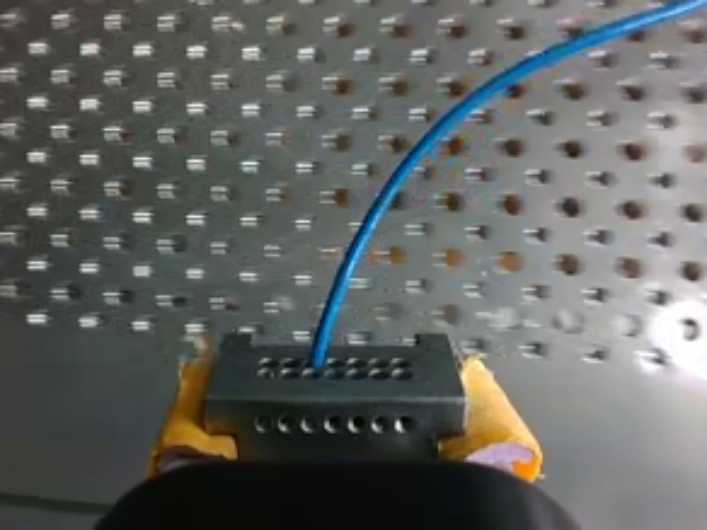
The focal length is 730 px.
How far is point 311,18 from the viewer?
0.261m

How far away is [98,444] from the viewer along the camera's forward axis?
26.6cm

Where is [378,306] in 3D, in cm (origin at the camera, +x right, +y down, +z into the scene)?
(0.9, 1.5, 25.9)

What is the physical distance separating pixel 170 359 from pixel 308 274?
60 millimetres

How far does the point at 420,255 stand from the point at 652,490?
11.2 cm

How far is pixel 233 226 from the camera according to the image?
262 millimetres

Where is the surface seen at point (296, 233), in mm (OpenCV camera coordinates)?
(-20, -11, 261)

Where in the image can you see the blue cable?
[400,170]

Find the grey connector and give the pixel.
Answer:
[335,395]

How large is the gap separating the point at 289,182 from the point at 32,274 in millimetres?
102

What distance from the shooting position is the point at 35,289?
0.878 feet

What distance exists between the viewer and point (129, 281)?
26.5 centimetres

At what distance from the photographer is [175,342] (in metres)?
0.264

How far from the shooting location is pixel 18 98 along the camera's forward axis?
268 millimetres

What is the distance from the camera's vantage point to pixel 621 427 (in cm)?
25.3

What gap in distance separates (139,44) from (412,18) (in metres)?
0.099
